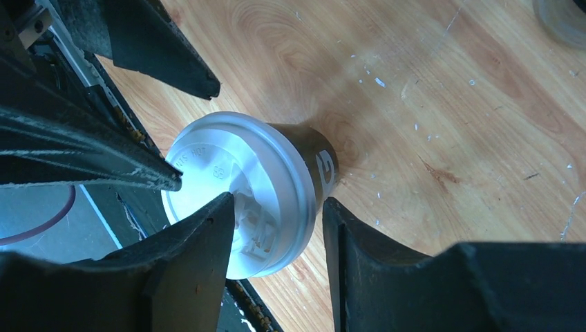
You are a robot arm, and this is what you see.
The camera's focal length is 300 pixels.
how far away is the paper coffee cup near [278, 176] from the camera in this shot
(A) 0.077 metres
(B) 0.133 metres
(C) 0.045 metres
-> B
